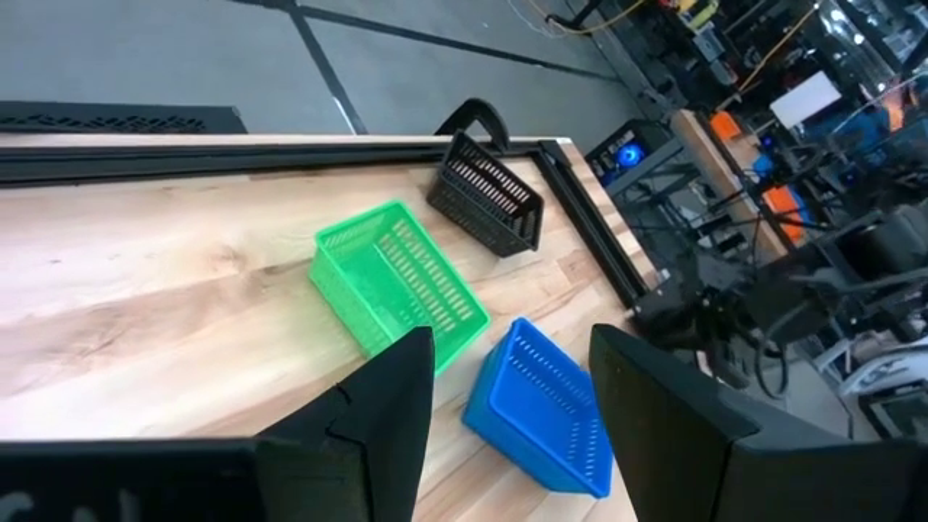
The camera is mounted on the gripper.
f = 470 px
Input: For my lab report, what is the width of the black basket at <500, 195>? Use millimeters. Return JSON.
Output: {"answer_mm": 160}
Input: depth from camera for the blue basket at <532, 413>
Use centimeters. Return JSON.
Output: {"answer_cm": 49.8}
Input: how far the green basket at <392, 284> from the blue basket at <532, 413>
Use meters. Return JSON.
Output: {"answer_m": 0.201}
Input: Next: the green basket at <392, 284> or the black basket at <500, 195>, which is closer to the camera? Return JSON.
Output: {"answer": "green basket"}
